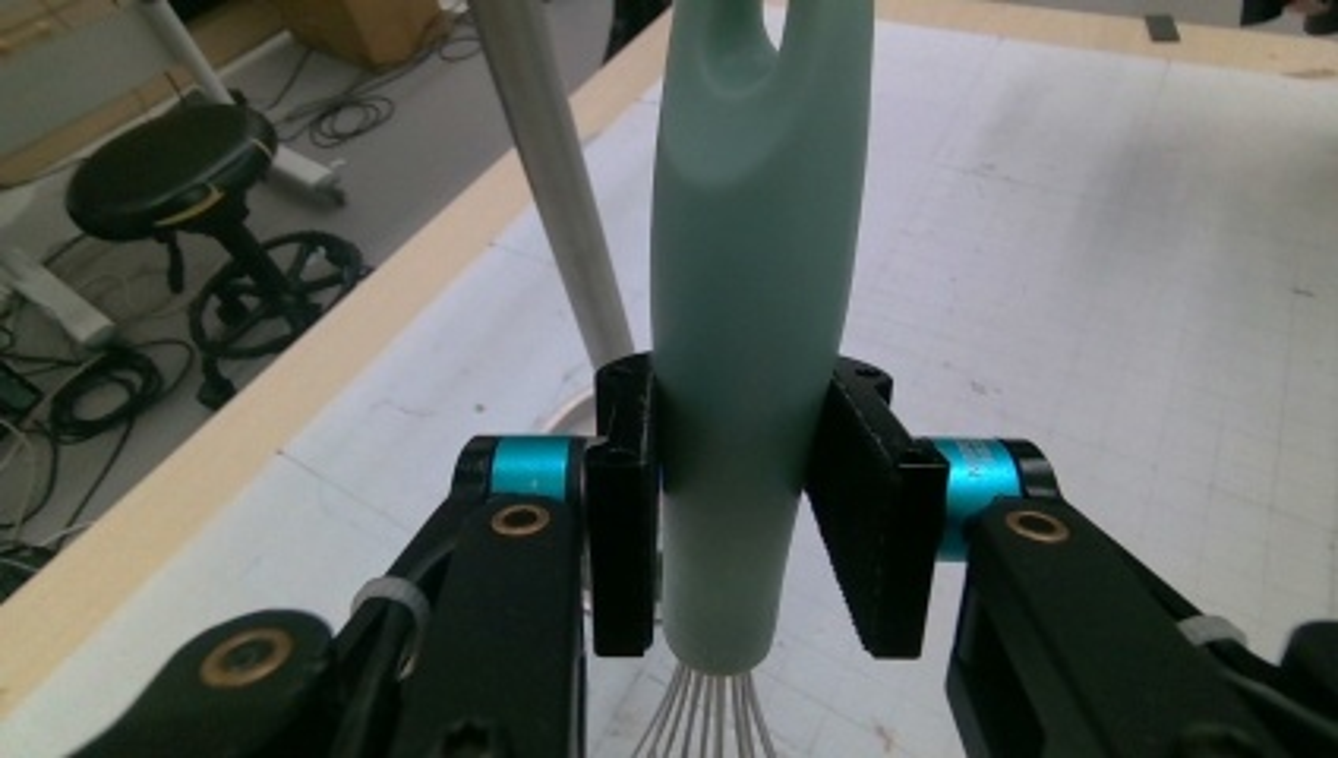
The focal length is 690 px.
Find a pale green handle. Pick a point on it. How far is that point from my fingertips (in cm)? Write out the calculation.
Where the fingertips would meet: pixel (731, 418), depth ≈ 11.2 cm
Pale green handle: pixel (765, 118), depth ≈ 7.4 cm
Ahead = object depth - fingertip depth = 7.4 - 11.2 = -3.8 cm
Right of the fingertips ≈ 0.0 cm
Down from the fingertips ≈ -3.5 cm
Straight-line distance = sqrt(ahead^2 + right^2 + down^2) = sqrt((-3.8)^2 + 0.0^2 + (-3.5)^2) = 5.2 cm
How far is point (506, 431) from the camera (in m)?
0.398
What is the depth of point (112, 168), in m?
1.042
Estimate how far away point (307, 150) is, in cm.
180.1
